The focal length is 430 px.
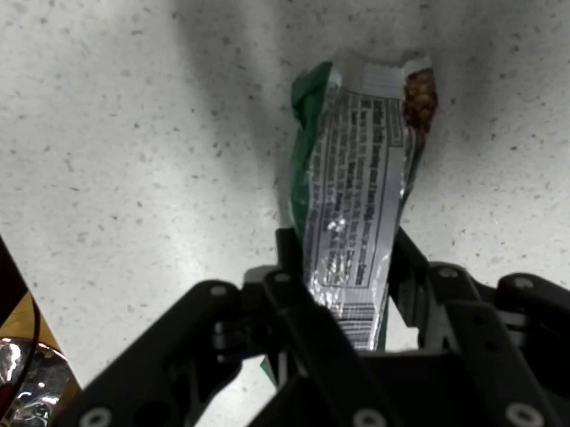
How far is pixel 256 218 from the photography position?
0.18 m

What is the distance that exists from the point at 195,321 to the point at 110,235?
91 millimetres

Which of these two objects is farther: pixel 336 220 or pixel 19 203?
pixel 19 203

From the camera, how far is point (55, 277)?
184 millimetres

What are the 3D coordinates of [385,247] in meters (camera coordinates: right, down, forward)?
(0.033, 0.011, 0.146)

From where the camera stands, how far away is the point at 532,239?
20.1cm

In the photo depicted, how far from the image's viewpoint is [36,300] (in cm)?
18.8

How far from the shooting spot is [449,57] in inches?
6.40

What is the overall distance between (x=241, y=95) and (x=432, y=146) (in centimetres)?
7.9

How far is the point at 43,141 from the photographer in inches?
6.24

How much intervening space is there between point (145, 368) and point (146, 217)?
97 millimetres

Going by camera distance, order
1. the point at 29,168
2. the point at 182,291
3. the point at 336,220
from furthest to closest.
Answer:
the point at 182,291 > the point at 29,168 > the point at 336,220

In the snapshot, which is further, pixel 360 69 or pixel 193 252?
pixel 193 252

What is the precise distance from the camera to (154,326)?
0.10 m

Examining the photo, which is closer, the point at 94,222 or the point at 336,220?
the point at 336,220

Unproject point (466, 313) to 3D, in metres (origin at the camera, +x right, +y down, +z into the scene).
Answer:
(0.041, 0.023, 0.101)

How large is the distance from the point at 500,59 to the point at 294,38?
0.254 ft

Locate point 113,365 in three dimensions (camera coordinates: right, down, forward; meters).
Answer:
(-0.036, 0.032, 0.089)

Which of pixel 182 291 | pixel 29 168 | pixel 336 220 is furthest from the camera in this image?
pixel 182 291

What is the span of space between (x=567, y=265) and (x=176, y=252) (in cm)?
18.0

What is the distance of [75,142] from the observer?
0.526 ft

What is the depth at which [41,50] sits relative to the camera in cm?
14.6

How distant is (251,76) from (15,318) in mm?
1378
